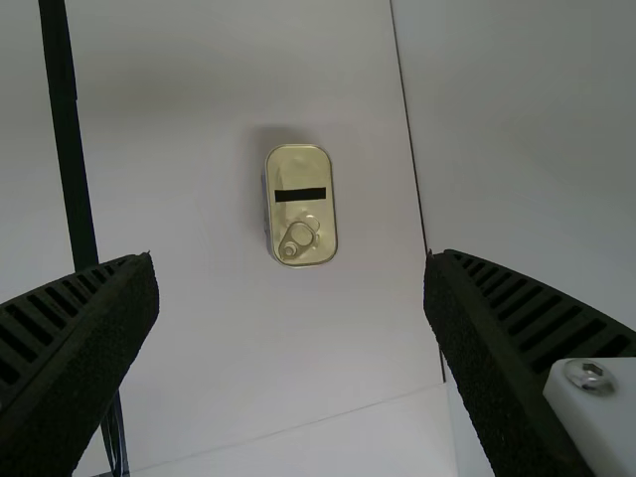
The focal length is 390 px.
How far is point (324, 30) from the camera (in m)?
0.381
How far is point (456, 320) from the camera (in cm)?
9.1
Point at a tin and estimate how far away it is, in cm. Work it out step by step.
Pixel: (301, 209)
Edge pixels: (295, 144), (304, 265)
Apparent size = sqrt((304 - 295)**2 + (265 - 144)**2) = 121 px
Actual size ~ 9.9 cm
Distance from the camera = focal length * actual size / apparent size = 390 * 9.9 / 121 = 31.9 cm
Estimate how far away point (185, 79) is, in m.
0.344
